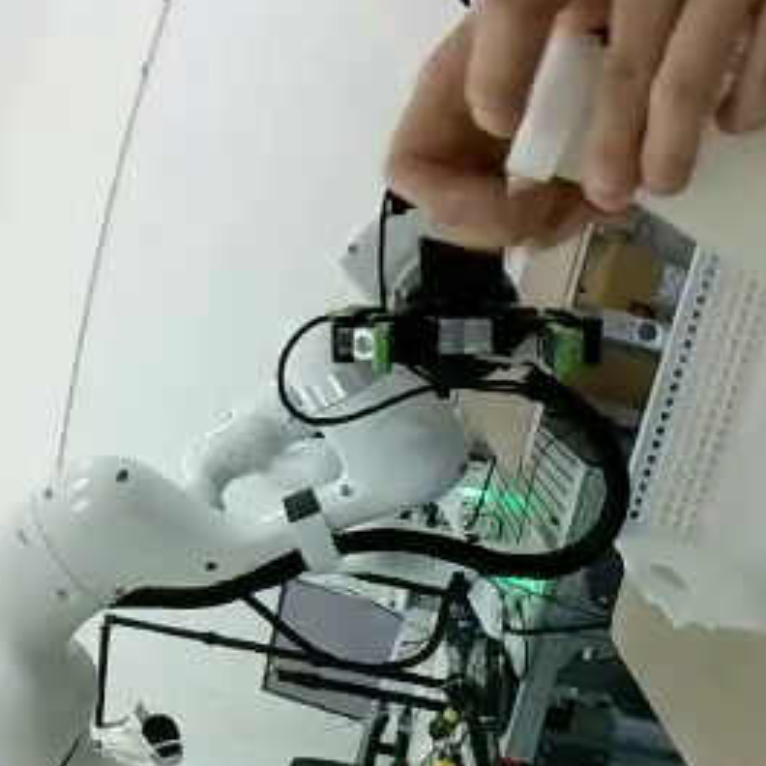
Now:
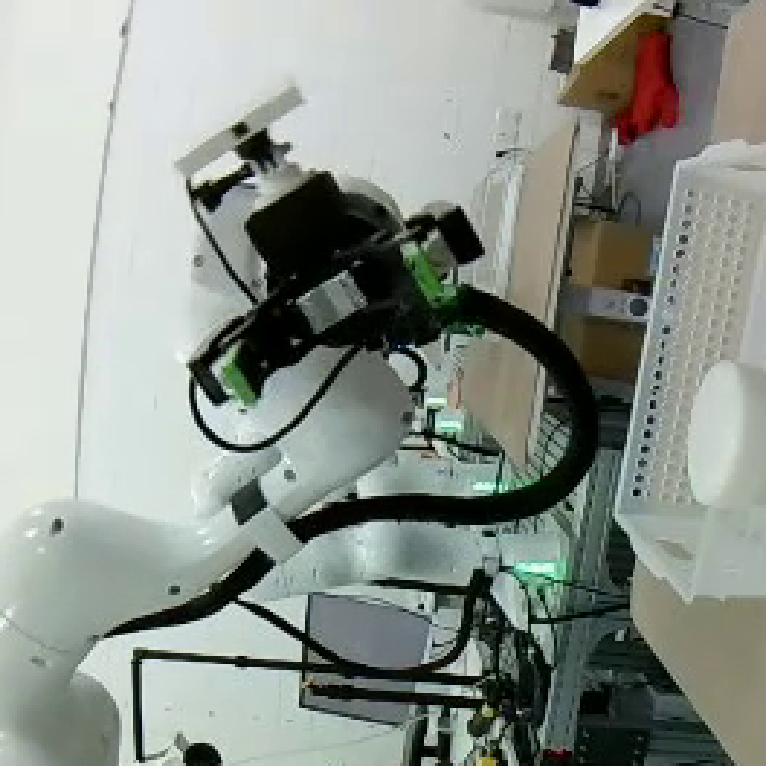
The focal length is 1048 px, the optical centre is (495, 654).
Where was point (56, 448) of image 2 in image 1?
[49, 405]
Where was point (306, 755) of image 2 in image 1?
[261, 740]
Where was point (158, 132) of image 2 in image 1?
[187, 101]
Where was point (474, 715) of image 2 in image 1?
[436, 717]
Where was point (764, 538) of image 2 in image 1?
[758, 575]
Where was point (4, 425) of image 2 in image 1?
[0, 376]
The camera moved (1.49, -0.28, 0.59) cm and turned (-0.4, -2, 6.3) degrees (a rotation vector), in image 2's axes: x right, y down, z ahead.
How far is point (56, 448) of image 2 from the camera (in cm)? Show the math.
Match in image 1: (49, 405)
Lens distortion: too large to triangulate
Depth ≈ 413.3 cm
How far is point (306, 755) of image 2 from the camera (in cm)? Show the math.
Match in image 1: (261, 740)
Lens distortion: small
Corrected for the turn = (261, 740) rotated by (0.4, 2, -6.3) degrees = (310, 755)
Shift in x = 310 - 306 = 4 px, too small to triangulate
Depth ≈ 458.7 cm
